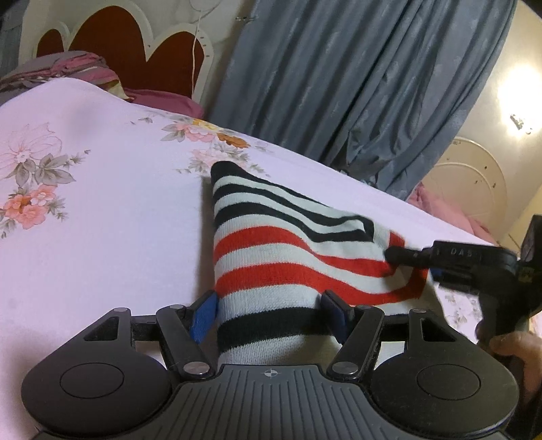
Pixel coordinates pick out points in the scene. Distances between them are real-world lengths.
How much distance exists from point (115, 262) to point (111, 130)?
20.9 centimetres

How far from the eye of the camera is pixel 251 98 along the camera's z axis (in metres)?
1.24

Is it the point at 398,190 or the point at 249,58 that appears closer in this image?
the point at 249,58

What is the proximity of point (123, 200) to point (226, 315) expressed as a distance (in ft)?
0.50

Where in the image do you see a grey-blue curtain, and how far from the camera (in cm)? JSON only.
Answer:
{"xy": [356, 85], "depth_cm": 119.2}

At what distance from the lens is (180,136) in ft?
1.06

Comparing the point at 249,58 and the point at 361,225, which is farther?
the point at 249,58

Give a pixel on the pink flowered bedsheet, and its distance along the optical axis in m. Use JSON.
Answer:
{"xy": [102, 237], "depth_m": 0.171}

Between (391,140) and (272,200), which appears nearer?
(272,200)

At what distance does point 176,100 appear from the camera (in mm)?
1169

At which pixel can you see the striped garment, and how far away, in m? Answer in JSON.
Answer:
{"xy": [271, 257], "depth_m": 0.168}

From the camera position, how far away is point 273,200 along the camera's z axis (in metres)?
0.23

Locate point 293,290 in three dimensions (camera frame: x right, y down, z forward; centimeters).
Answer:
(1.3, 3.4, 15.2)

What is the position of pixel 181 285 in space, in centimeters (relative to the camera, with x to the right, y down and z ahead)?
(-6.7, 3.8, 17.7)

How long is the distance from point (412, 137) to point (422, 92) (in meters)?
0.29

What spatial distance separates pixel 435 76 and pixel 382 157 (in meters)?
0.63

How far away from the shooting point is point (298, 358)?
0.394 ft

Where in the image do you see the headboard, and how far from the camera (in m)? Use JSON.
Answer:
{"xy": [112, 54], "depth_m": 0.975}

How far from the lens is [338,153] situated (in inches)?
56.72

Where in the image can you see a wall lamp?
(522, 78)

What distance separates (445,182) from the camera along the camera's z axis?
1.60 metres

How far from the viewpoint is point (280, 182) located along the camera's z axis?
1.131 feet
